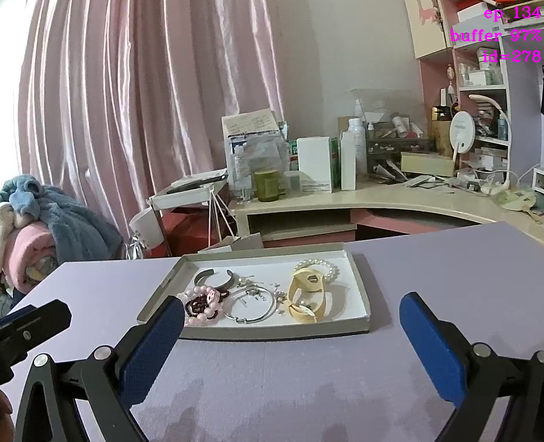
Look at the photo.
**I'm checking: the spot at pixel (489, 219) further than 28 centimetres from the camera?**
Yes

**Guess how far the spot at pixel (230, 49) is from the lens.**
Roughly 94.2 centimetres

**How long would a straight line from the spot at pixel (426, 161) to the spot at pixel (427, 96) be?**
Roughly 45.8 centimetres

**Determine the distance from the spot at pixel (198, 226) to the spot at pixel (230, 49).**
Roughly 76.8 centimetres

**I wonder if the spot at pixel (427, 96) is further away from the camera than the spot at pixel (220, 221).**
Yes

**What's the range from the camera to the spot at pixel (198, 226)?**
Roughly 86.6 centimetres

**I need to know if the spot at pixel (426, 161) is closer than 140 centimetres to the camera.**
Yes

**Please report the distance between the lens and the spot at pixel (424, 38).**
Roughly 81.5 centimetres

